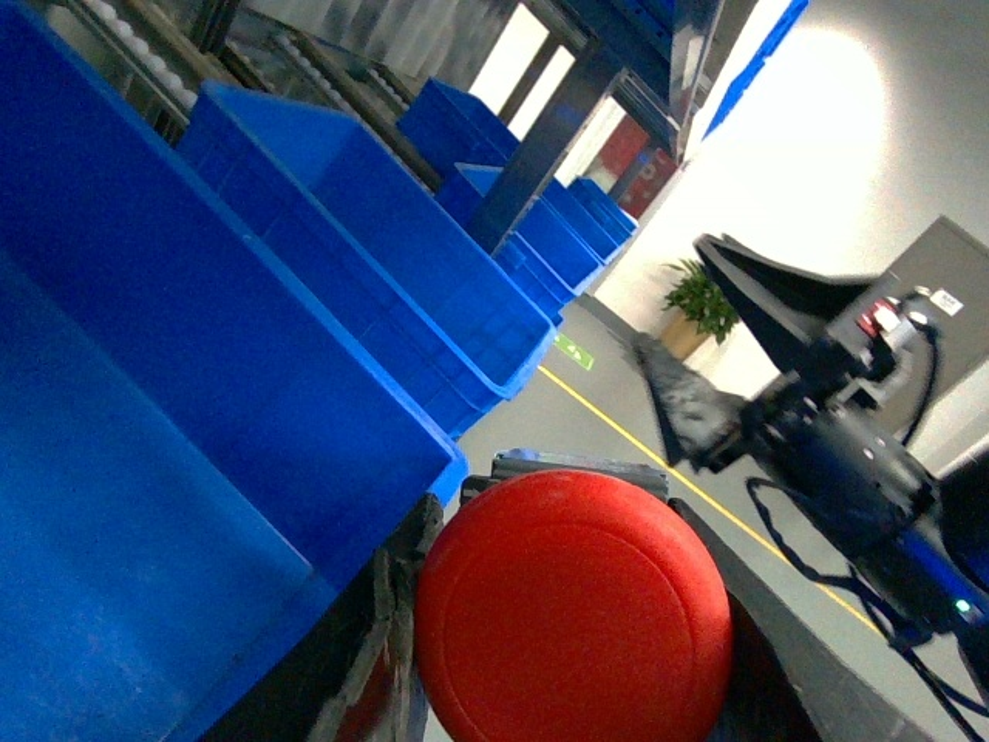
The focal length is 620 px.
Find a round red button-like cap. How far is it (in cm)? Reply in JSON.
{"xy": [575, 619], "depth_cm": 6.9}
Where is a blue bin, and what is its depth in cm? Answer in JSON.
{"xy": [455, 294], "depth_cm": 90.9}
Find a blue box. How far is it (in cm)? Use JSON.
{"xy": [283, 374], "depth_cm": 46.5}
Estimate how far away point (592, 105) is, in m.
0.875
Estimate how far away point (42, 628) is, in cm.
35.1
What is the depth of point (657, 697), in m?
0.067
